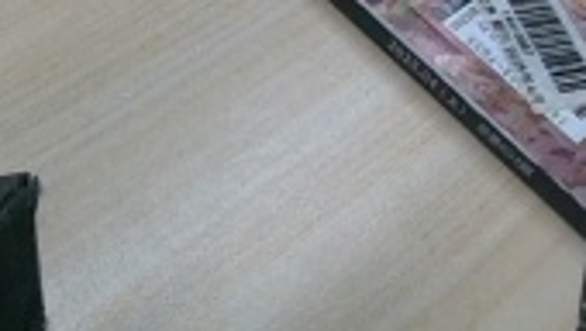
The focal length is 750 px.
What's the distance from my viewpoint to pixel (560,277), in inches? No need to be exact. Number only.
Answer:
5
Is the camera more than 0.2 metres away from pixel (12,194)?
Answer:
no
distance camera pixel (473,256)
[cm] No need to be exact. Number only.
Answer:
14
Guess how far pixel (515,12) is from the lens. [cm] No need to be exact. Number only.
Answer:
16
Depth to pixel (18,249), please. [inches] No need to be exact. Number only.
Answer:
3
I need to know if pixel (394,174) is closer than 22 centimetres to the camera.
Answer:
yes
